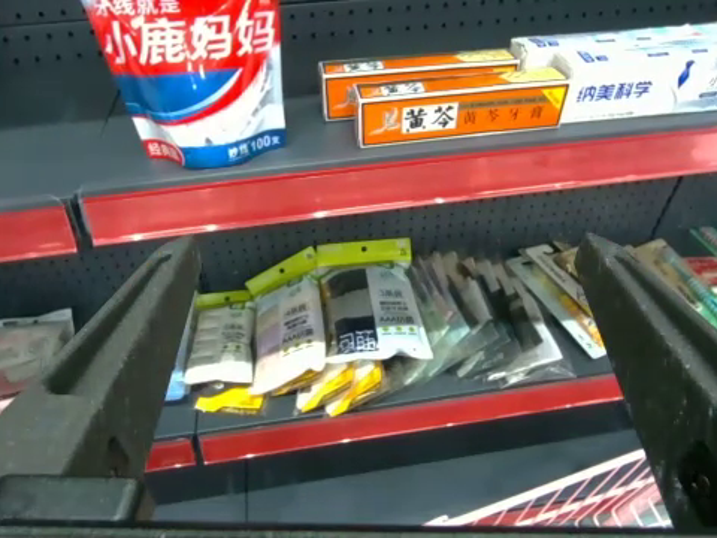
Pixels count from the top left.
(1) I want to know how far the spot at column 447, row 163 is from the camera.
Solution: 41.2 centimeters
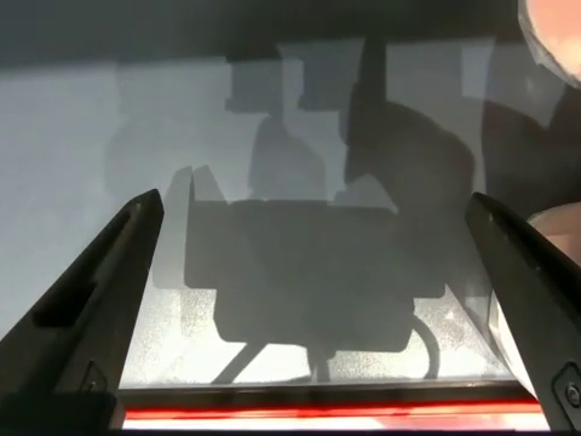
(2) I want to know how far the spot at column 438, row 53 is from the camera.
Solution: 15.2 centimeters
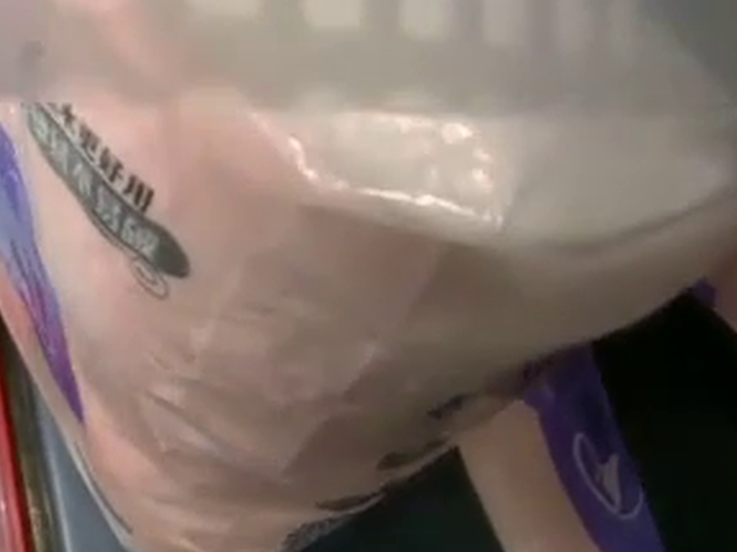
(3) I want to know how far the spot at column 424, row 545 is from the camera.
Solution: 24.8 centimeters
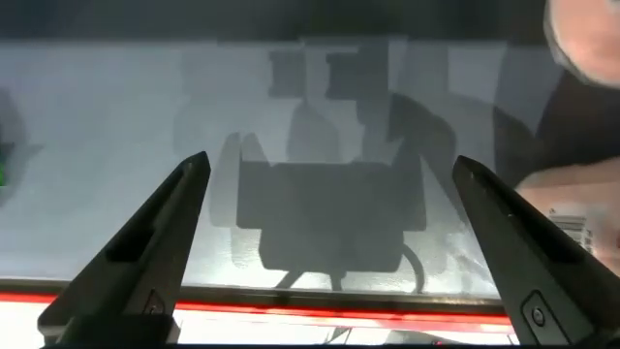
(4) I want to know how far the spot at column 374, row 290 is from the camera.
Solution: 15.5 centimeters
